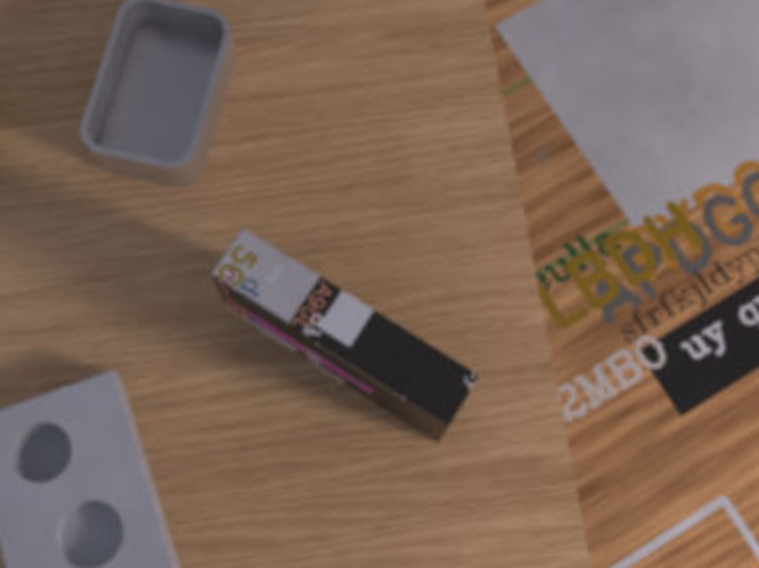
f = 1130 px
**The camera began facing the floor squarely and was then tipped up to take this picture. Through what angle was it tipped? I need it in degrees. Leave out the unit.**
14

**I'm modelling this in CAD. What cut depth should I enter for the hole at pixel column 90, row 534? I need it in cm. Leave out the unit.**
0.9

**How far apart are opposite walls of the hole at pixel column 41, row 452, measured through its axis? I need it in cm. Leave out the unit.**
2.5

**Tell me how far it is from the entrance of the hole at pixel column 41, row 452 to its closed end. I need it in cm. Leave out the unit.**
1.4

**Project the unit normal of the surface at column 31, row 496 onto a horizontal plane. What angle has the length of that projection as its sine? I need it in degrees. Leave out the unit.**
0

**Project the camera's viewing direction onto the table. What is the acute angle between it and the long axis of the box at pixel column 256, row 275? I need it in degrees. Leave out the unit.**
63

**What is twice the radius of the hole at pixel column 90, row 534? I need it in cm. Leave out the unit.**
2.7

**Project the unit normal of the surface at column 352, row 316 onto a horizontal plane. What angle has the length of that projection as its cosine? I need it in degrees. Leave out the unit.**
90

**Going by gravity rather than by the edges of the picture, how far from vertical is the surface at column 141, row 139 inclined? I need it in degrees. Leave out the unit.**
90

